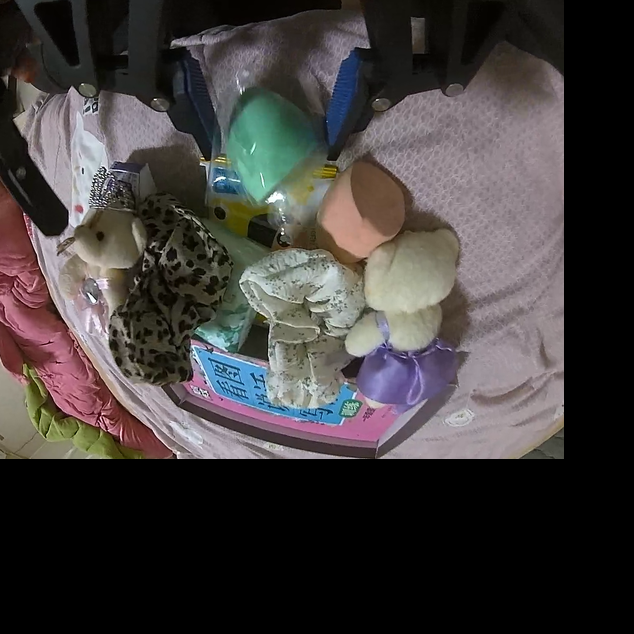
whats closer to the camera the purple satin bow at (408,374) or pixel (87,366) The purple satin bow at (408,374).
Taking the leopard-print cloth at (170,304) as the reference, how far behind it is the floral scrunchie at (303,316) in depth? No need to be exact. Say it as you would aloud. Two centimetres.
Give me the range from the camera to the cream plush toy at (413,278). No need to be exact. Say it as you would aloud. Eleven centimetres.
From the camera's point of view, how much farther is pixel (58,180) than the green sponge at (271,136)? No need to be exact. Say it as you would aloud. Fourteen centimetres.
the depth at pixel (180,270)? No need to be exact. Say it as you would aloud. Eleven centimetres.
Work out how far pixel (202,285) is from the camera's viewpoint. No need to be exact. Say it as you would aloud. Eleven centimetres.
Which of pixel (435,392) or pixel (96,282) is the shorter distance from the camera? Pixel (435,392).
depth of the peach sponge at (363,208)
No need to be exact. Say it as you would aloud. Ten centimetres.
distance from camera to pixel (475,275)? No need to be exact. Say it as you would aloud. Twelve centimetres.
